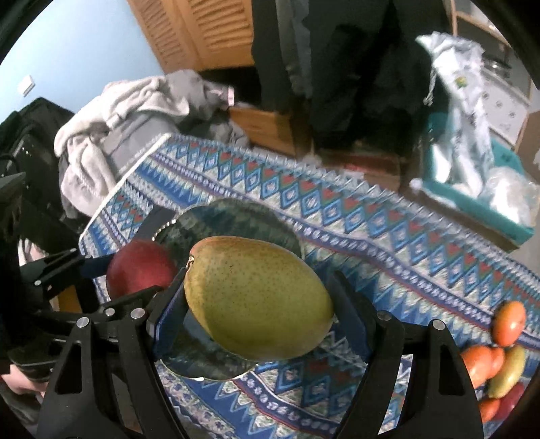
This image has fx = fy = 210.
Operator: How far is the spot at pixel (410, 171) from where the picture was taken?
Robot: It's about 430 mm away.
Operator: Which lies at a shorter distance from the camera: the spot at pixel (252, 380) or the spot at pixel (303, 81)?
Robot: The spot at pixel (252, 380) is the nearer one.
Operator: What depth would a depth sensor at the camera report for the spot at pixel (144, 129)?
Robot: Roughly 475 mm from the viewpoint.
